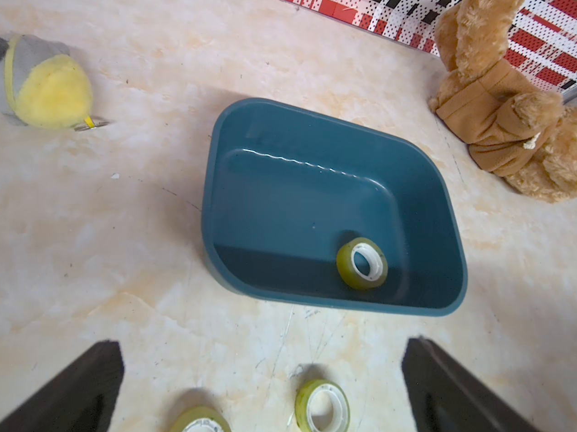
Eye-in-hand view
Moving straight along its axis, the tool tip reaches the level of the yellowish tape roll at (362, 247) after 7.3 in.
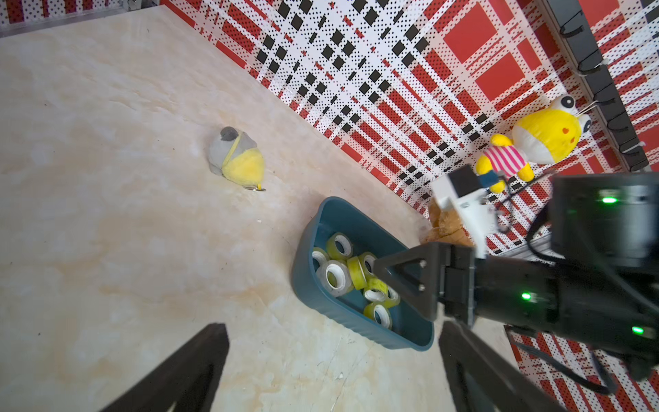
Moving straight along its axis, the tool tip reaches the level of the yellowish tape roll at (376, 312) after 8.2 in.
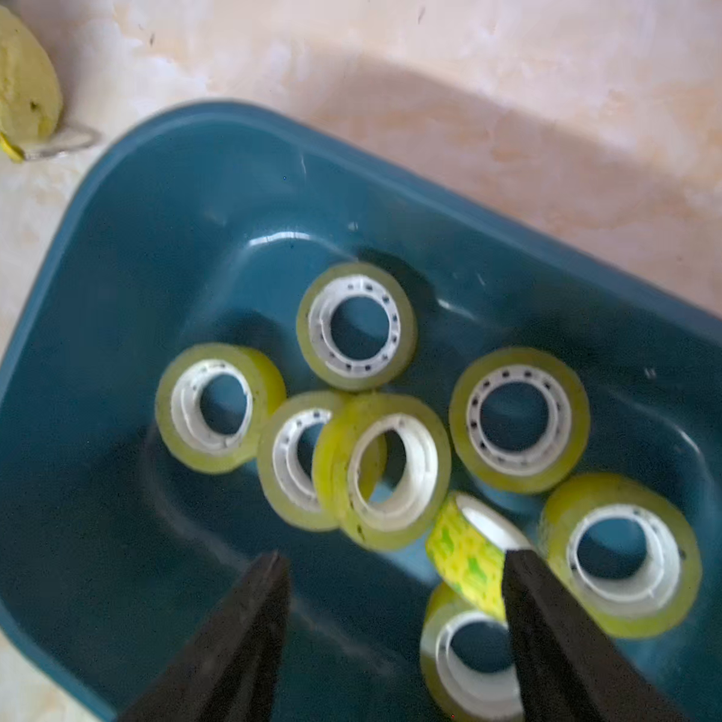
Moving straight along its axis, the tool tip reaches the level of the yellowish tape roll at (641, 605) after 1.1 in.
